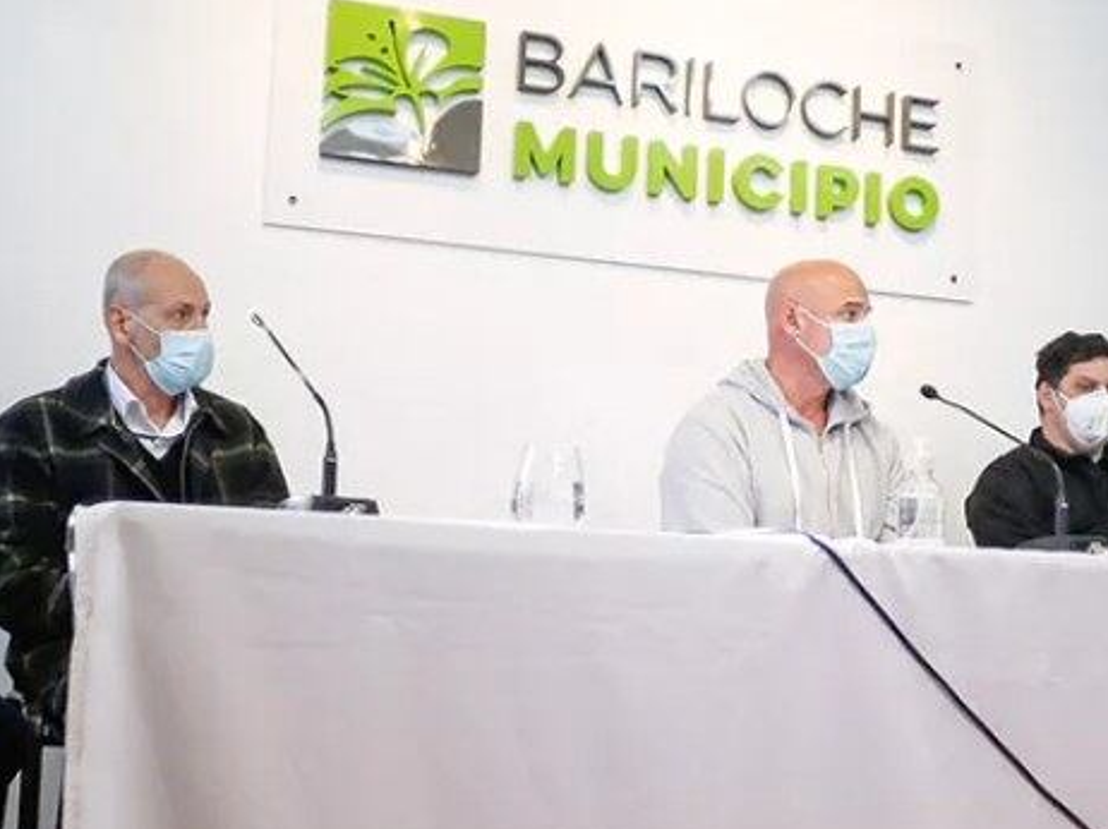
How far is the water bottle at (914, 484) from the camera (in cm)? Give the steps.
Edges: (914, 438), (914, 543)
Physical span across the view ~ 13.9 cm
Span in pixels = 543 - 438 = 105 px
Focal length ~ 1640 px
Distance from the camera = focal length * physical span / span in pixels = 1640 * 13.9 / 105 = 217.1 cm
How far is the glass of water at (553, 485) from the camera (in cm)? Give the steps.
Edges: (548, 445), (548, 524)
Physical span across the view ~ 10.3 cm
Span in pixels = 524 - 445 = 79 px
Distance from the camera = focal length * physical span / span in pixels = 1640 * 10.3 / 79 = 213.8 cm
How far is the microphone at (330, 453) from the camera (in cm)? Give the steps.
Edges: (252, 311), (350, 514)
Physical span across the view ~ 25.6 cm
Span in pixels = sqrt((350 - 252)**2 + (514 - 311)**2) = 225 px
Distance from the camera = focal length * physical span / span in pixels = 1640 * 25.6 / 225 = 186.6 cm
